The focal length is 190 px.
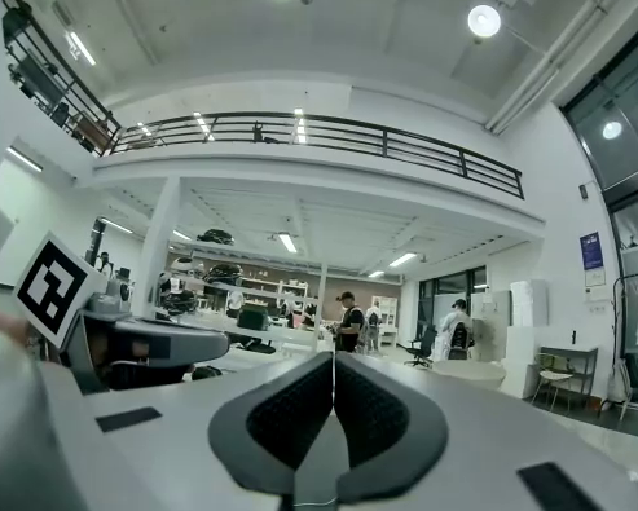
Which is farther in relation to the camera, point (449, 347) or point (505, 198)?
point (449, 347)

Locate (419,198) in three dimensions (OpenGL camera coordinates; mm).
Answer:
(1088, 627, -1920)

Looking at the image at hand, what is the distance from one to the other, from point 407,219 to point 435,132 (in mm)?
1519

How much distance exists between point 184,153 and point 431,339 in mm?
5712

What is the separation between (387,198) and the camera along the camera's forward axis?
1.953 metres

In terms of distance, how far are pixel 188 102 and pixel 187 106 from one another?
0.163m

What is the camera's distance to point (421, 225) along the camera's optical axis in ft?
8.494

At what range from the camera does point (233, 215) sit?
3608 millimetres

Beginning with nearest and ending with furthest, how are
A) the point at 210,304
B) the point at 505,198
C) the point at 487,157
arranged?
1. the point at 505,198
2. the point at 487,157
3. the point at 210,304

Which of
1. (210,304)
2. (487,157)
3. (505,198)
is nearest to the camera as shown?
(505,198)

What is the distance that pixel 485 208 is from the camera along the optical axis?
6.157ft

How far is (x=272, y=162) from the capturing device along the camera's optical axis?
2055 mm

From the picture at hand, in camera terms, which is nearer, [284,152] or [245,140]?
[284,152]

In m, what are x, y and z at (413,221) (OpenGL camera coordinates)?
(1.444, 0.524, -2.779)

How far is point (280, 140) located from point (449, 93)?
2.962 metres

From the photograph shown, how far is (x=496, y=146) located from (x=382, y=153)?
245.2 centimetres

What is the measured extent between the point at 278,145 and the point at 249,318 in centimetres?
185.7

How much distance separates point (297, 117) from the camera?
241.4 centimetres

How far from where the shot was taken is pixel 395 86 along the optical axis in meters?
2.543

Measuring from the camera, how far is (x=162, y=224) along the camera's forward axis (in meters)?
1.905

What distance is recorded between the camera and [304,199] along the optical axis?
274.8 centimetres

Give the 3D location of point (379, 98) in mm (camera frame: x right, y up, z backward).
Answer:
(979, 2673, -2710)
